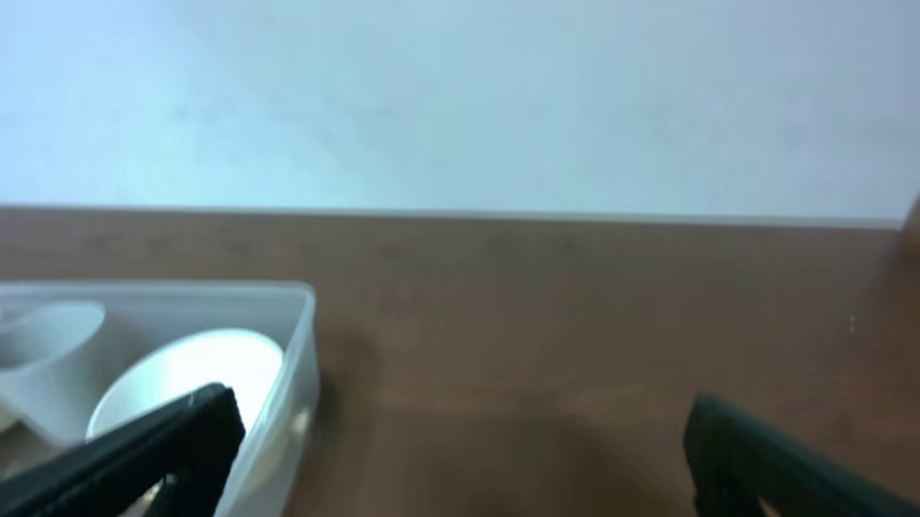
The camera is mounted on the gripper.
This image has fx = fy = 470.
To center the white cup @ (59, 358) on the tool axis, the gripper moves 26.2 centimeters to the left and 11.6 centimeters down.
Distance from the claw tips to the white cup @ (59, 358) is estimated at 33.6 centimeters.
